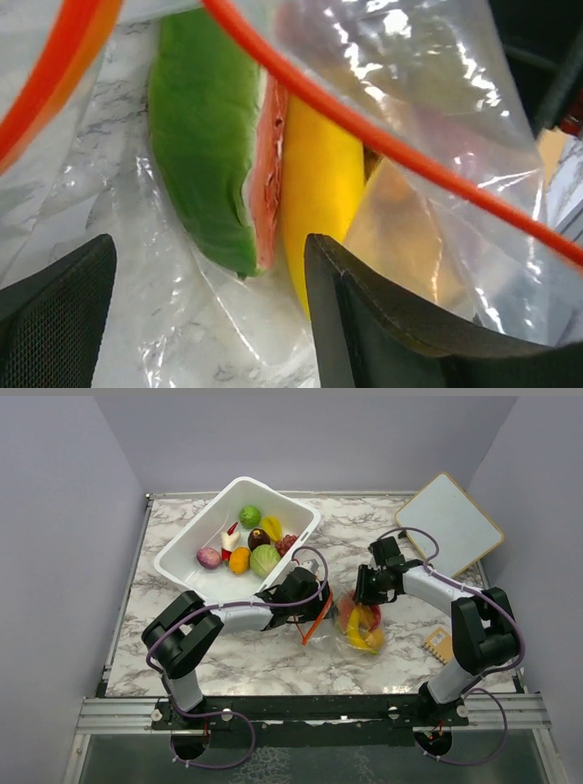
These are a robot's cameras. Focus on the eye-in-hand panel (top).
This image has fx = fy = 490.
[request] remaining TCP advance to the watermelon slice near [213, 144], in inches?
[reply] In the gripper's forward direction, the gap from the tips to the watermelon slice near [213, 144] measures 1.2 in.
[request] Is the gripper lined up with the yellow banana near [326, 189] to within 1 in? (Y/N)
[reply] N
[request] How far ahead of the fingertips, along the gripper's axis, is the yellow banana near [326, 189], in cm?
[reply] The along-axis distance from the fingertips to the yellow banana near [326, 189] works out to 4.5 cm.
